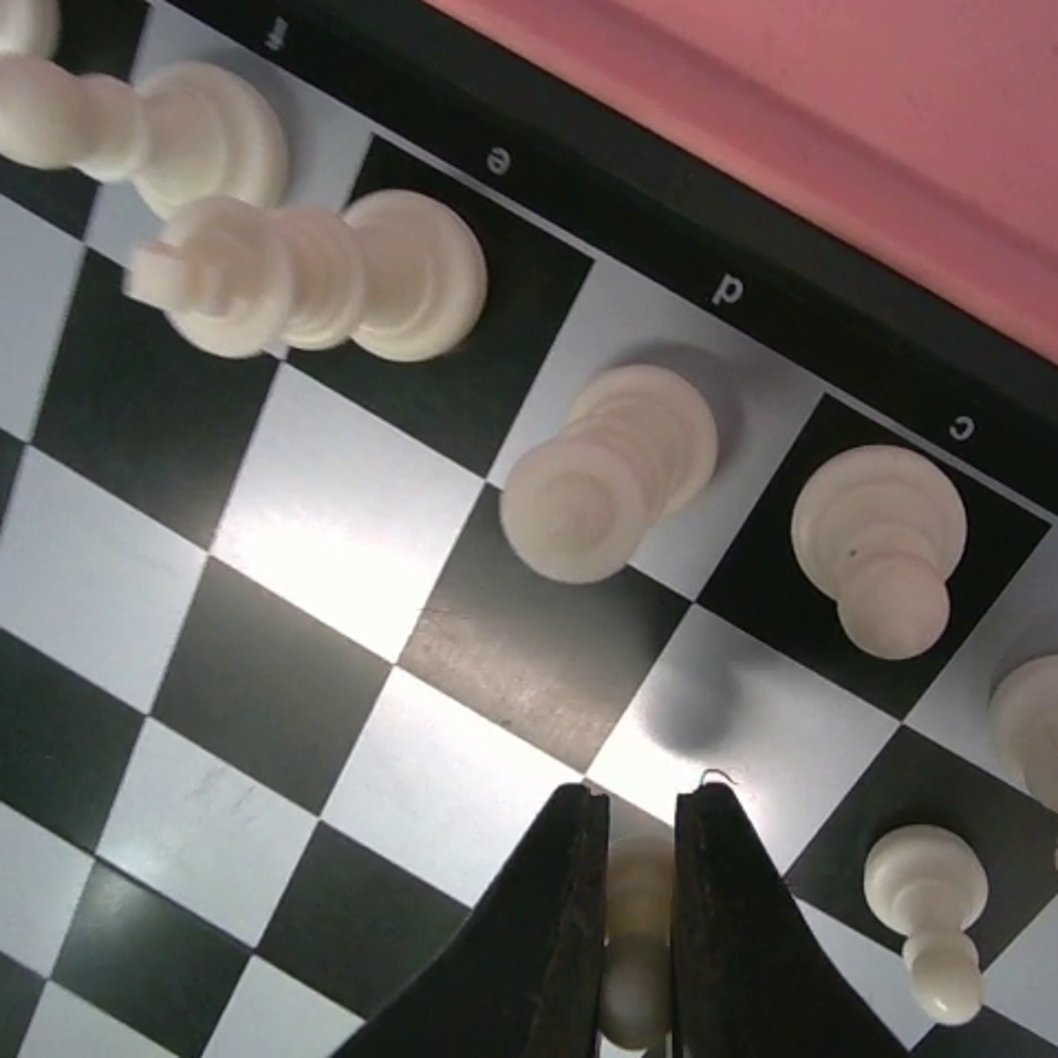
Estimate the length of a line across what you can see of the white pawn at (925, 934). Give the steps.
True size ≈ 2.3 cm
Edges: (925, 827), (925, 1010)
Size in the image = 1010 - 827 = 183 px
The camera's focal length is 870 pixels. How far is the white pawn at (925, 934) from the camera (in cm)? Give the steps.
Distance = focal length * true size / size in the image = 870 * 2.3 / 183 = 10.9 cm
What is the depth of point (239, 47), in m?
0.104
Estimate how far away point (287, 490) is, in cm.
12.0
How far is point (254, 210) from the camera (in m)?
0.072
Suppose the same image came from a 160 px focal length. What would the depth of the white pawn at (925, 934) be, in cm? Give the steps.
Distance = focal length * true size / size in the image = 160 * 2.3 / 183 = 2.0 cm
